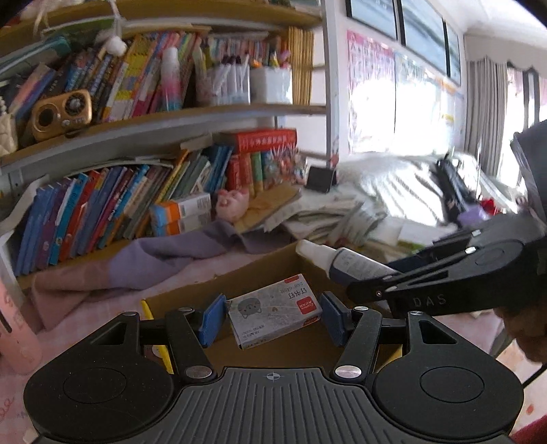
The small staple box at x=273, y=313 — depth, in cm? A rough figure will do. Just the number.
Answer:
14
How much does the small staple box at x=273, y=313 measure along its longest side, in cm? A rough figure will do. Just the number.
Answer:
5
